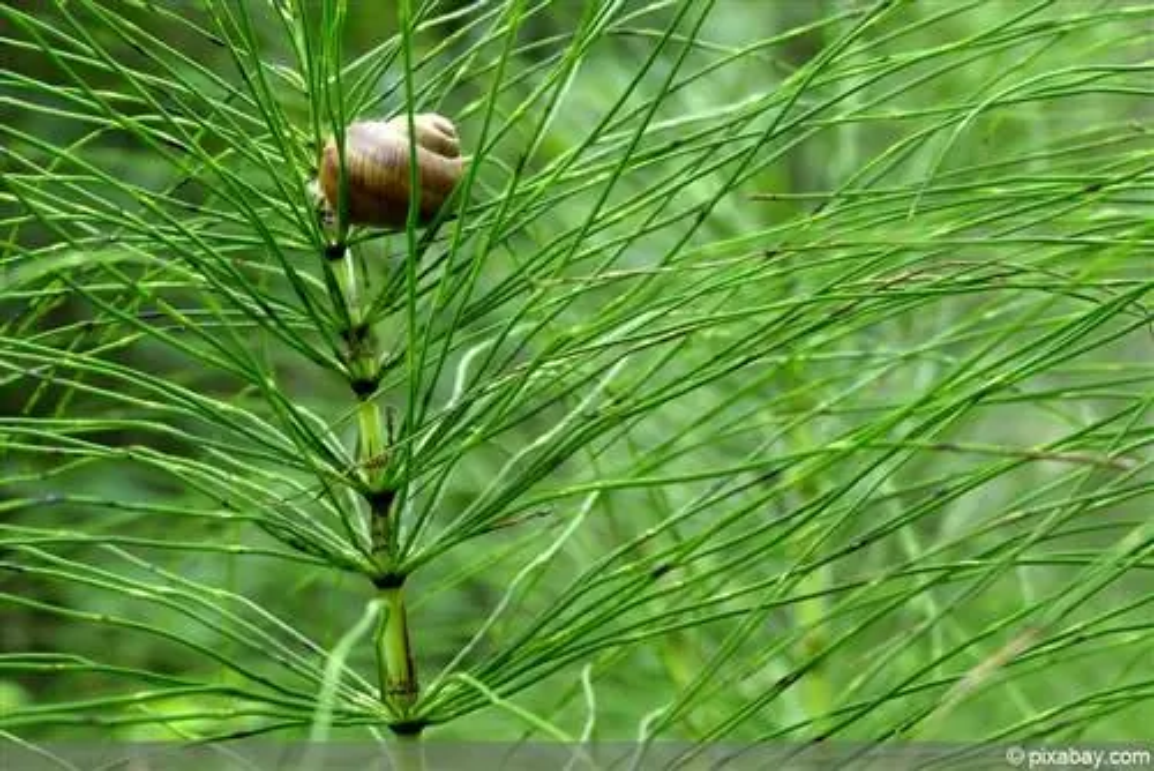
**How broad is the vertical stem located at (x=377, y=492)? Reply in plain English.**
Close to 0.7cm.

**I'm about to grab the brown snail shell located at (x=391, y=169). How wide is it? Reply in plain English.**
Roughly 3.8cm.

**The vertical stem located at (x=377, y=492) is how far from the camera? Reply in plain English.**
Close to 86.0cm.

